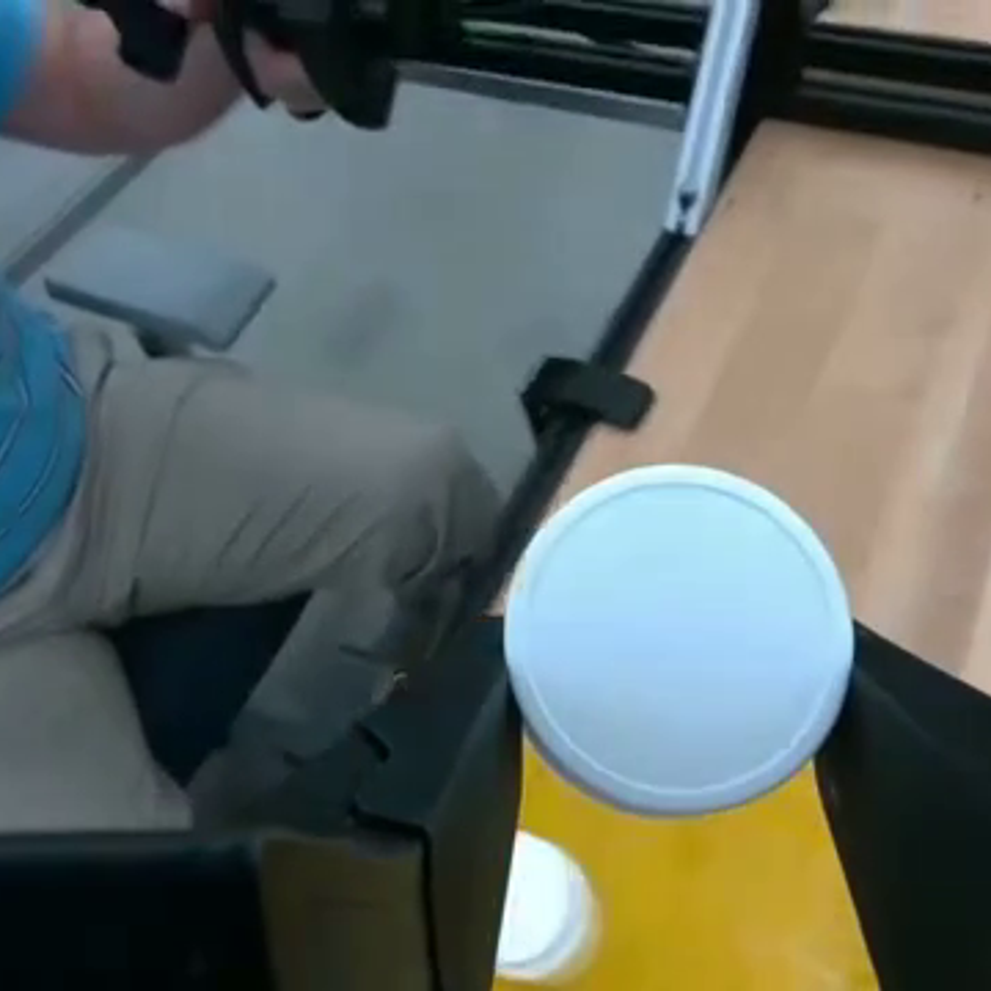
the pill bottle aperture needed	0.037 m.
the pill bottle depth estimate	0.095 m.
